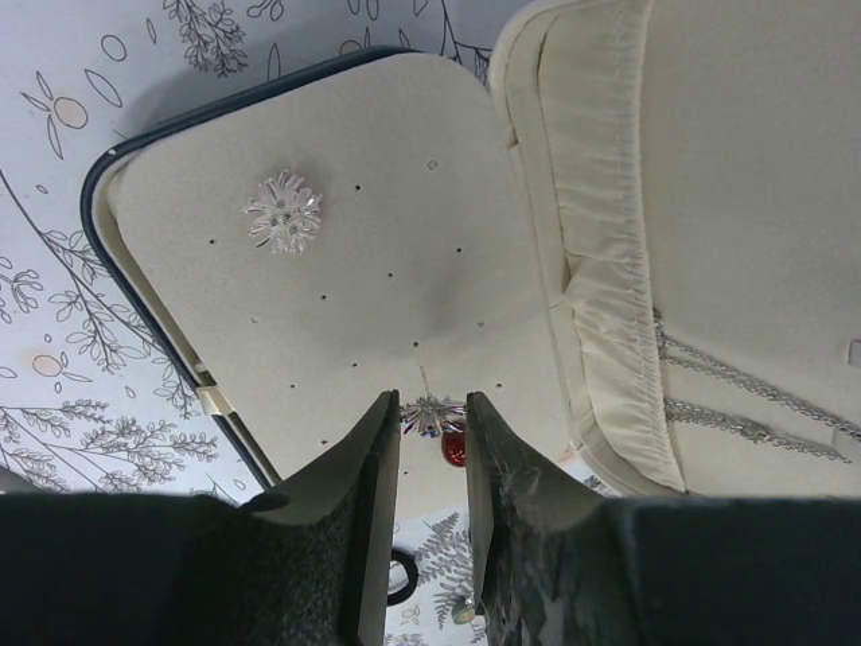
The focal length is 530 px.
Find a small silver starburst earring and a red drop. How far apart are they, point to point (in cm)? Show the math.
Small silver starburst earring: pixel (285, 209), depth ≈ 13.1 cm
Red drop: pixel (452, 440), depth ≈ 18.2 cm
Difference in the image plane ≈ 8.1 cm
Depth difference = 18.2 - 13.1 = 5.1 cm
Straight-line distance = √(difference in the image plane² + depth difference²) = √(8.1² + 5.1²) = 9.6 cm
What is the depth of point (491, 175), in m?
0.14
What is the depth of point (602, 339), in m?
0.17
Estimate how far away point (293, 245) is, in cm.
13.7
